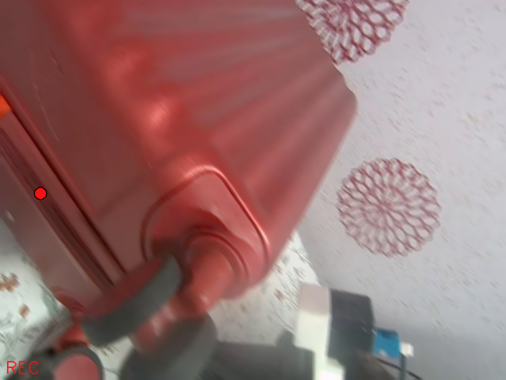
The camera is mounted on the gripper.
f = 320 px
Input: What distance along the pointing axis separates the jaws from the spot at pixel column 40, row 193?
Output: Around 11.6 centimeters.
